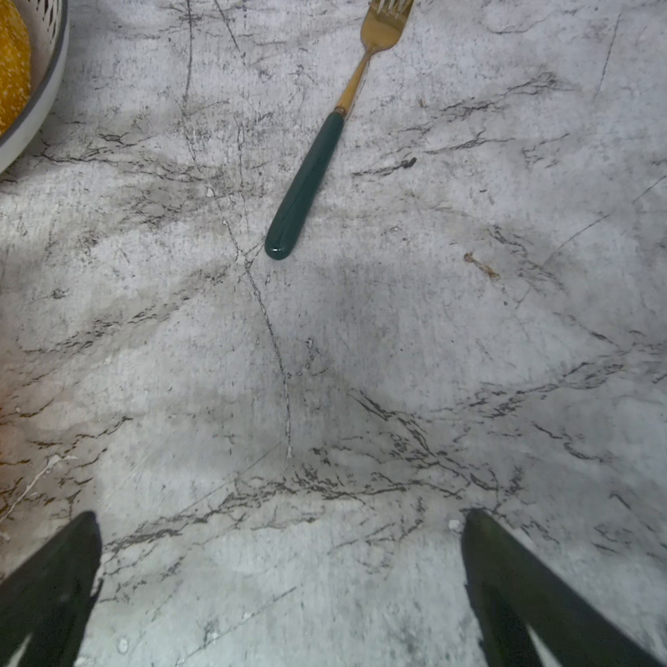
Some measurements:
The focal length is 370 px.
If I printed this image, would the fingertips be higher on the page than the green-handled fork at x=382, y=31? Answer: no
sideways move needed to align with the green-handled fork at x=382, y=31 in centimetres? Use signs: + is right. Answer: 5.8
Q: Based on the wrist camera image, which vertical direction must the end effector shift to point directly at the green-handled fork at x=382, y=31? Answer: up
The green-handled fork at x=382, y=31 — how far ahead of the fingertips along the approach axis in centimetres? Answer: 21.4
